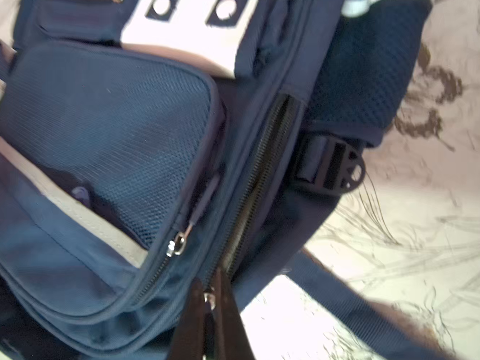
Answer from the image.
The backpack at (x=205, y=74) sits 10cm from the gripper's fingertips.
